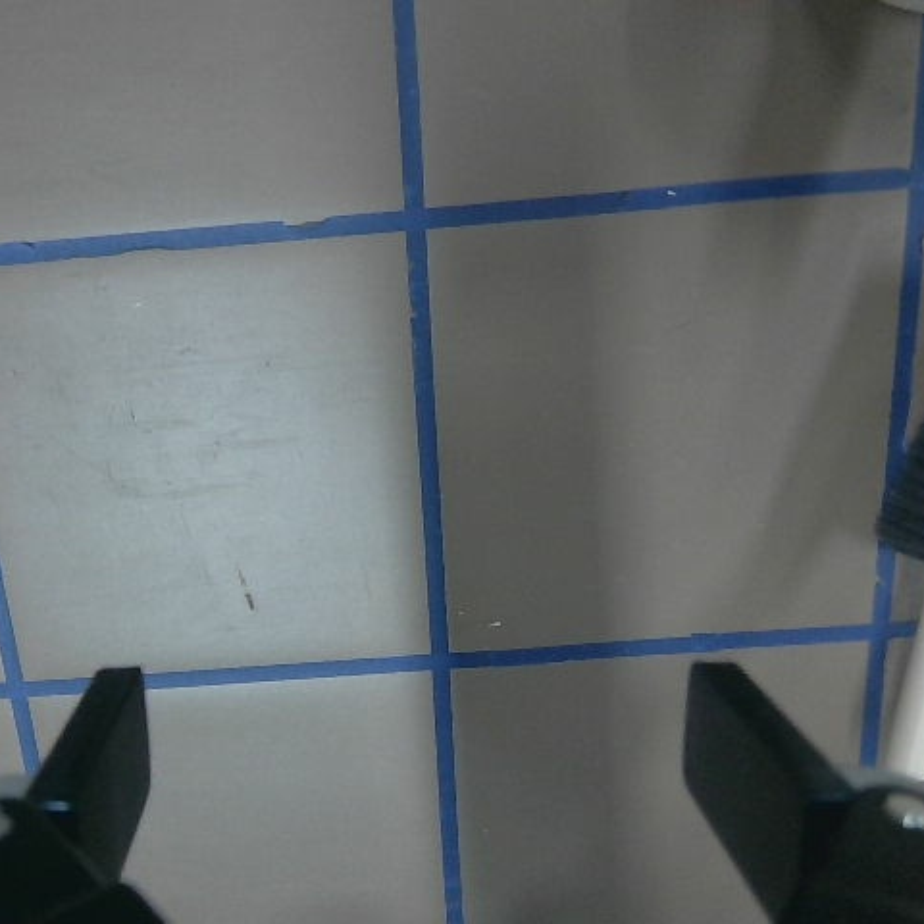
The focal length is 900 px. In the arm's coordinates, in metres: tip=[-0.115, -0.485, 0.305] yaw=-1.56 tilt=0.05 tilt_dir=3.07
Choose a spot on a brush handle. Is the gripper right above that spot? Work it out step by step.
Brush handle: at (921, 736)
Where the gripper would land: (391, 379)
Offset right in the image ≈ 0.263 m
Offset up in the image ≈ -0.176 m
Image right, in the arm's axes = (cos(yaw), sin(yaw)) = (cos(-1.56), sin(-1.56)) = (0.011, -1.000)
Image up, in the arm's axes = (-sin(yaw), cos(yaw)) = (1.000, 0.011)
Move = offset right × image right + offset up × image up = 0.263 × (0.011, -1.000) + (-0.176) × (1.000, 0.011) = (-0.173, -0.265) m
Goal = tip + move = (-0.115, -0.485) + (-0.173, -0.265) = (-0.288, -0.750) m
Distance to move = √((-0.173)² + (-0.265)²) = 0.316 m
Lined up (within 0.02 m)? 0.316 ≥ 0.02, so no
